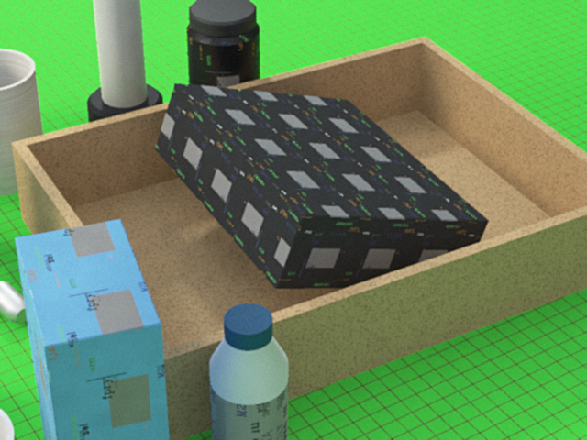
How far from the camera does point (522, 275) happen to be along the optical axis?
94.6 cm

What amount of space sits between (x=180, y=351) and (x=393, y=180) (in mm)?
249

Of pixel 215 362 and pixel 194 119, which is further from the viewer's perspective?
pixel 194 119

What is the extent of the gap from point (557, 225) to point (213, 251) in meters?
0.275

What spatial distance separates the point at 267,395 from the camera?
0.782 m

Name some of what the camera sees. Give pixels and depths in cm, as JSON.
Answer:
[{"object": "bottle", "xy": [249, 379], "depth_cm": 77.4}]

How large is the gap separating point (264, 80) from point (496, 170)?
0.220m

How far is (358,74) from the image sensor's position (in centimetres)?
115.5

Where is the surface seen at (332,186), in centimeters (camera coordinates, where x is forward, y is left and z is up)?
(92.8, -2.9, 2.4)

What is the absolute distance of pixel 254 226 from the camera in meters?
0.915

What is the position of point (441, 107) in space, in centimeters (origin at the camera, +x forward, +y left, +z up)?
(117.5, -13.7, 10.4)

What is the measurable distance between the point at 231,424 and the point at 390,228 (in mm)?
203

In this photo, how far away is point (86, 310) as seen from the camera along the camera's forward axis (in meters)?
0.707

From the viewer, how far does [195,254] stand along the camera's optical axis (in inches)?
40.27

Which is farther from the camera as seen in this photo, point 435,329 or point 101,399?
point 435,329

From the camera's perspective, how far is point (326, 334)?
2.863ft

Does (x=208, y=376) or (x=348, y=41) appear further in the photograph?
(x=348, y=41)

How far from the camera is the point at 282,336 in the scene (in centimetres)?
85.3
